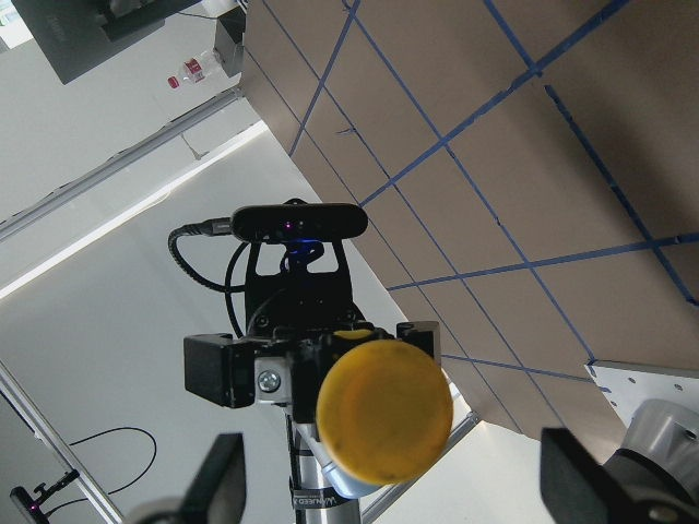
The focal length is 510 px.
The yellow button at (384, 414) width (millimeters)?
Roughly 38 millimeters.

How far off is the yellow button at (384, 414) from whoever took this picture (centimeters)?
Roughly 13.7 centimeters.

